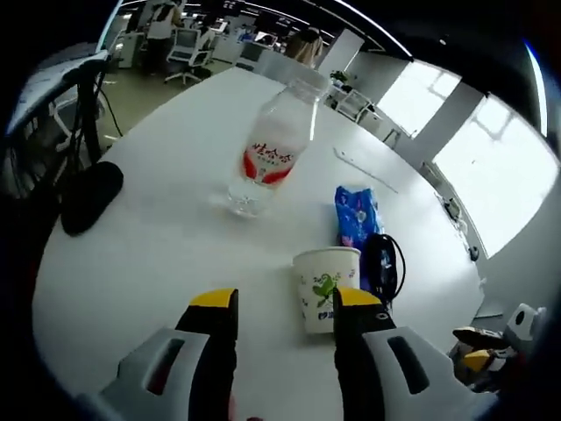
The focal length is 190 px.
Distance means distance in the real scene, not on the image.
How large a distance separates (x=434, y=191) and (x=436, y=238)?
981mm

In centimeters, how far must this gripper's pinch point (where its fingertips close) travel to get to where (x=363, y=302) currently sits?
6.0

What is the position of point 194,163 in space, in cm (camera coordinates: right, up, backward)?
(-13.0, 6.4, -23.4)

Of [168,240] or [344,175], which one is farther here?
[344,175]

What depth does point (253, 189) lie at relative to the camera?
7.25 inches

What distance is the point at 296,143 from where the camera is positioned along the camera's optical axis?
0.148 metres

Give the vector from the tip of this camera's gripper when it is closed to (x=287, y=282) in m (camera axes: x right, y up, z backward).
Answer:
(0.005, -0.031, -0.069)

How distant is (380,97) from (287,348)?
16.485ft

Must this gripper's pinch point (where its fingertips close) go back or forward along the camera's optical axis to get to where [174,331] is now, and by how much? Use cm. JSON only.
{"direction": "back", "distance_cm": 6.9}

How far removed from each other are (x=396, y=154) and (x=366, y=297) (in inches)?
50.94

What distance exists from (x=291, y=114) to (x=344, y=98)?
331.7 centimetres

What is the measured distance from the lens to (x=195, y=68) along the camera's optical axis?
1993 mm

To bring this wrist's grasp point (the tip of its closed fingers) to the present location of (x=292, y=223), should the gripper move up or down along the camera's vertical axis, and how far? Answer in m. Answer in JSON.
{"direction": "up", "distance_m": 0.031}

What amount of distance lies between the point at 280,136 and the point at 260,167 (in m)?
0.035

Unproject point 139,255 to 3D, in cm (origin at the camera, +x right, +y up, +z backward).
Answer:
(-14.0, -4.5, -13.2)

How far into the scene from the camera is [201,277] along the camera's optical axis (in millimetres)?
154

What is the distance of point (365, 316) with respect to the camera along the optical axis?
0.070 meters

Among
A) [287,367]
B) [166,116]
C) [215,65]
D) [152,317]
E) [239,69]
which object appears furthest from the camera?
[215,65]

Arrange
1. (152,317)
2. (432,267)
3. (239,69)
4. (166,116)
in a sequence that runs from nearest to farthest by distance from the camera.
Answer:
(152,317), (166,116), (432,267), (239,69)

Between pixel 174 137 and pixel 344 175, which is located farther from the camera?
pixel 344 175

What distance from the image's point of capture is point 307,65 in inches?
78.97

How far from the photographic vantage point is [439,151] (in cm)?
204.4

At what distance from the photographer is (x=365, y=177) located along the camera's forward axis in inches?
19.12

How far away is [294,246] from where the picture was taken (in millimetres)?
230

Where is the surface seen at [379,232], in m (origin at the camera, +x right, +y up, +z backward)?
(0.150, -0.039, -0.272)

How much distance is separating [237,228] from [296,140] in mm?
118

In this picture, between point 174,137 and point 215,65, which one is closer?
point 174,137
